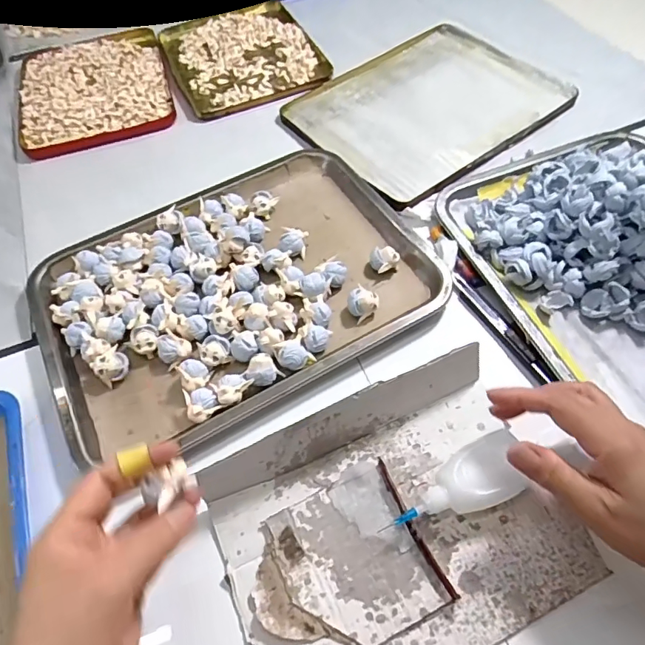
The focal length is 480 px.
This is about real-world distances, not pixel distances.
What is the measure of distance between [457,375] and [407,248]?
14.0 cm

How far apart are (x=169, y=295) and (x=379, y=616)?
0.995 feet

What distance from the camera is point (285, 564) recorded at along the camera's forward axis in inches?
12.69

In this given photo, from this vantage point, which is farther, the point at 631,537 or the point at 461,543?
the point at 461,543

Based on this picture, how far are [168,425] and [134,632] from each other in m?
0.170

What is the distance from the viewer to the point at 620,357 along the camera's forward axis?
0.386m

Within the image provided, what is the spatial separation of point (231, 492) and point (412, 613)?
0.146 metres

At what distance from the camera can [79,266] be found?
455 millimetres

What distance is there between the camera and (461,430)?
36.9 cm

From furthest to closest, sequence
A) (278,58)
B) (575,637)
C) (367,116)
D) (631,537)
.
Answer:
(278,58)
(367,116)
(575,637)
(631,537)

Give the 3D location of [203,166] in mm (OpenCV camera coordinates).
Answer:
(-143, -187, 570)

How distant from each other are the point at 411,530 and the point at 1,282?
0.448m

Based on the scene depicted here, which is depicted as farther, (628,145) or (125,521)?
(628,145)

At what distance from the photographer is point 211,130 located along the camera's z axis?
23.13 inches

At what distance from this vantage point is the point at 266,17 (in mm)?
698

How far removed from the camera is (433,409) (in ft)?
1.242

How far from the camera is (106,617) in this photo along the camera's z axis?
8.04 inches

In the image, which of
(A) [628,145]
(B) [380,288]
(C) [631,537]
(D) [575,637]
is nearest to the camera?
(C) [631,537]

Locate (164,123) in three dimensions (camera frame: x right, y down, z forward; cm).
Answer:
(-19.9, -25.0, 59.9)

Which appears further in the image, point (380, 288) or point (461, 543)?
point (380, 288)

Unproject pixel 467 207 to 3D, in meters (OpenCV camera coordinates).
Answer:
(0.146, -0.116, 0.480)

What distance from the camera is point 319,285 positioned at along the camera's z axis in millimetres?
426

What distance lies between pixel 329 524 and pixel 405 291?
0.214 metres
